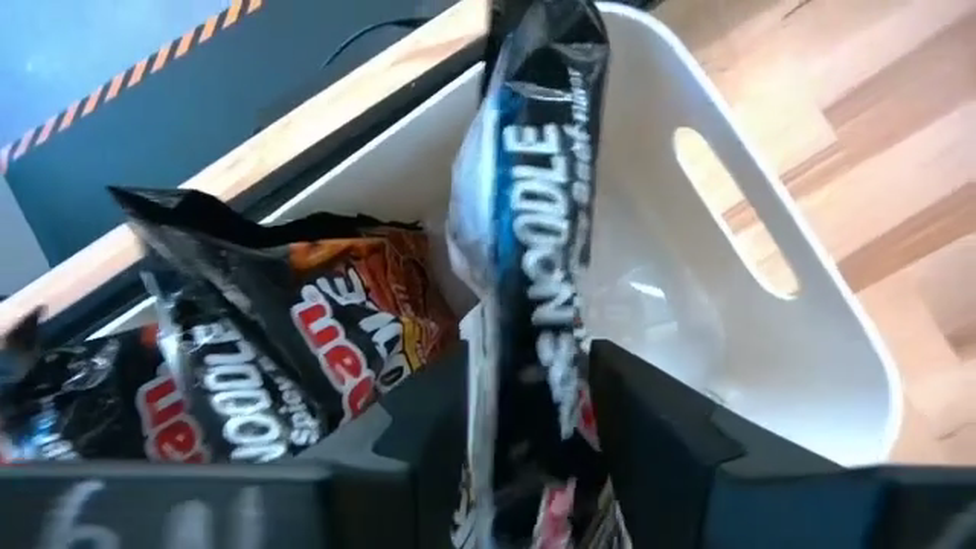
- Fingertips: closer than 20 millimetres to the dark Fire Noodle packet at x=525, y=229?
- nope
